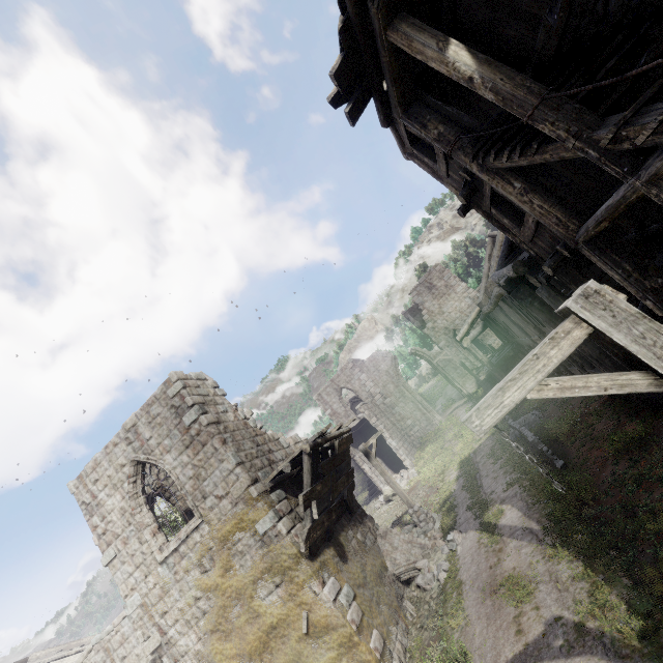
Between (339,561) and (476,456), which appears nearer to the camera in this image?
(339,561)

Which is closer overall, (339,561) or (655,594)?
(655,594)

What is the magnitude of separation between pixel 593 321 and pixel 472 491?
14.3 metres

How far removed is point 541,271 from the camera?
28.3 feet

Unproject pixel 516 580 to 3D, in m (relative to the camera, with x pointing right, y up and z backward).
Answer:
(4.62, -6.23, -8.29)

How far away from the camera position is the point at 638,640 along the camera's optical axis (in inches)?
205

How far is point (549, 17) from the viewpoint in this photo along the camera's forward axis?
5941 mm

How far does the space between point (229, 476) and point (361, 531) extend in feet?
19.3

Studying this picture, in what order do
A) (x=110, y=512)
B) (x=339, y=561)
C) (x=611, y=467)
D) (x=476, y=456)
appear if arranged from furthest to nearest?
(x=476, y=456) > (x=110, y=512) > (x=339, y=561) > (x=611, y=467)

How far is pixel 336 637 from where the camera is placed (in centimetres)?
874

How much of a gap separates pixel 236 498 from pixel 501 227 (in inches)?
434

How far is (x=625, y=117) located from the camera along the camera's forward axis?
3883mm

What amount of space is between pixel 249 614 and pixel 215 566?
1.62 m

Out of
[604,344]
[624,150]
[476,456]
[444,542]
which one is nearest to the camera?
[604,344]

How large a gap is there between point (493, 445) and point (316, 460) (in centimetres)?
1048

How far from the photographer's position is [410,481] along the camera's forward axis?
2405 centimetres

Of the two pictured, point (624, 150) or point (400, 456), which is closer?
point (624, 150)

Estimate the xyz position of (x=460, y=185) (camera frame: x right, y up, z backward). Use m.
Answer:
(3.54, 3.99, -9.09)

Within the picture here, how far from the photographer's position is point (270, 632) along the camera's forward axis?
30.4 ft

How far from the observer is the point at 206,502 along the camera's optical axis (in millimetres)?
10508

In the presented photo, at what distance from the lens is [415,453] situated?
29.6 metres

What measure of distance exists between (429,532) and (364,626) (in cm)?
625

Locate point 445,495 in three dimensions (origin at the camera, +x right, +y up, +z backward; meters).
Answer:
(5.64, -8.09, -16.33)
